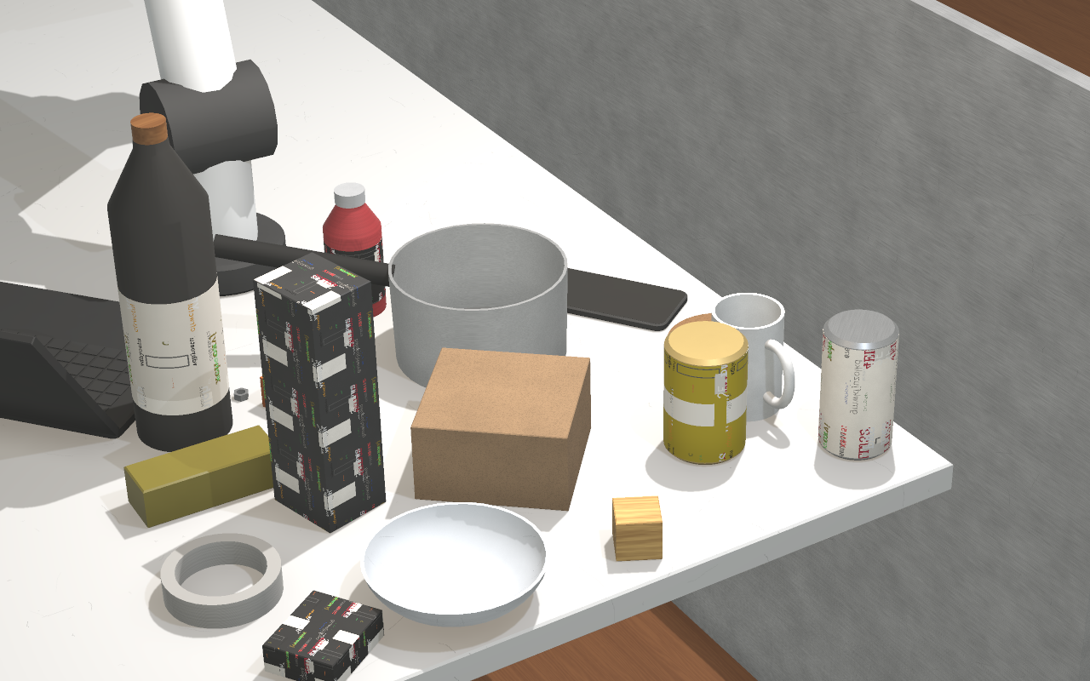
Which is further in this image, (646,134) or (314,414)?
(646,134)

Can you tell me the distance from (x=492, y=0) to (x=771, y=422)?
1.02m

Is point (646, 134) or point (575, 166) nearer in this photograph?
point (646, 134)

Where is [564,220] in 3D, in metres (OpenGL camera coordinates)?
(0.020, 0.128, -2.460)

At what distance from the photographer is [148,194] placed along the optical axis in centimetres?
197.0

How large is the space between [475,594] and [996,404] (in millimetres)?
645

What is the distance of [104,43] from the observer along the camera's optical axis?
113.72 inches

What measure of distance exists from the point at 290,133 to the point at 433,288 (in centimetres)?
46.7

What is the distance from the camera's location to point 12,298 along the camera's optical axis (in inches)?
91.17

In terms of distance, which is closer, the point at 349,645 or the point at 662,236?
the point at 349,645

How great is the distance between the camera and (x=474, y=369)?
2057 millimetres

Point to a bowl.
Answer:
(455, 563)

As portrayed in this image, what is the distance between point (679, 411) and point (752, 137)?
571 mm

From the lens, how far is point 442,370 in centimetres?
205.7

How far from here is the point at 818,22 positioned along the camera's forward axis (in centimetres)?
234.7

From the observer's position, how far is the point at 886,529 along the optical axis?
2.51m

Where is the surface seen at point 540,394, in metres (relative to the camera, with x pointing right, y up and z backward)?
(-0.004, -0.047, -2.019)

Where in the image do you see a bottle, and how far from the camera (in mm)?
(169, 294), 2007 mm

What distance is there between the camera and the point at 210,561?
1.94 meters
